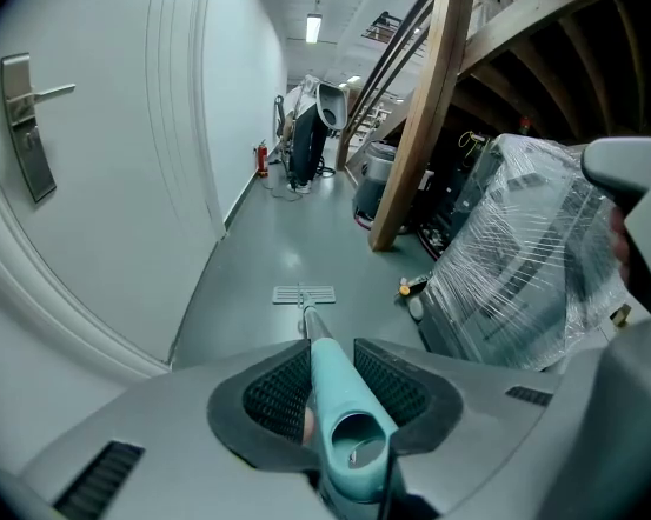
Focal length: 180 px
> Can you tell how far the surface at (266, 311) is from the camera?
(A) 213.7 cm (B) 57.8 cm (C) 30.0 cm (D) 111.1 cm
D
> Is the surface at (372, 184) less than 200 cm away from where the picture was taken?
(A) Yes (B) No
A
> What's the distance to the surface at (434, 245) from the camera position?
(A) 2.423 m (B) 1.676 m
B
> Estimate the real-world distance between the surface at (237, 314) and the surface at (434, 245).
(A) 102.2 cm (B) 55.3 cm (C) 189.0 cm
C
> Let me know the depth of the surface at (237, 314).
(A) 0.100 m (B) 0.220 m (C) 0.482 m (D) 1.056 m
D
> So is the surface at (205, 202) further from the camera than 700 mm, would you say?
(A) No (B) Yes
B
